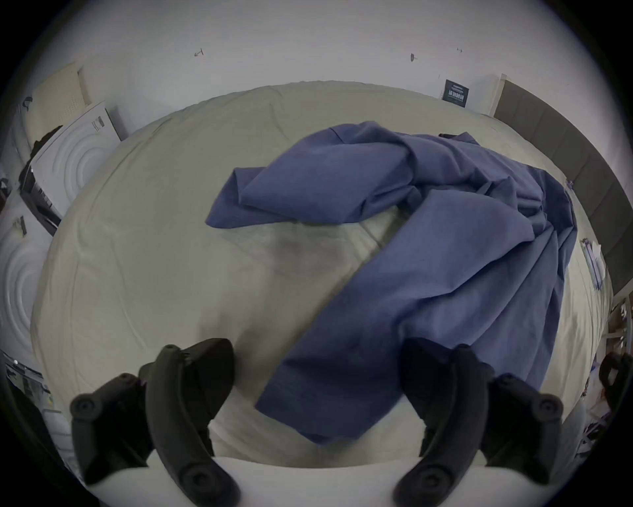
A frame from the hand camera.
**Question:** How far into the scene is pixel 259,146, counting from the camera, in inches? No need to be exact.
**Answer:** 8

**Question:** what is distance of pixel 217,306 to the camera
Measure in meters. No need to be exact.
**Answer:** 0.11

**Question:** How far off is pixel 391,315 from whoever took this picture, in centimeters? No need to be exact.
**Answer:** 9

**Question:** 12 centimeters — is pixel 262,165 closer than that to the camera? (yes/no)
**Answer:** No.

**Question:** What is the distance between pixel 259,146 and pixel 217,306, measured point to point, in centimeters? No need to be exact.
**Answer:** 20

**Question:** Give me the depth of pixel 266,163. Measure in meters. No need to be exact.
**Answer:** 0.18

